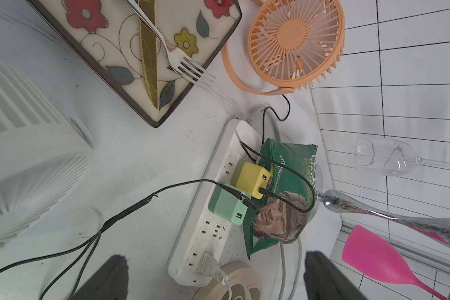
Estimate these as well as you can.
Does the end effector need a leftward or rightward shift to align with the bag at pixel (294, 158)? right
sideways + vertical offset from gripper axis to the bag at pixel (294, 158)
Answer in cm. 15.5 cm right, then 12.1 cm down
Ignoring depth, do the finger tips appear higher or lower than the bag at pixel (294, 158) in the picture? lower
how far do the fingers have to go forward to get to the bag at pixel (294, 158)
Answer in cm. 25.8 cm
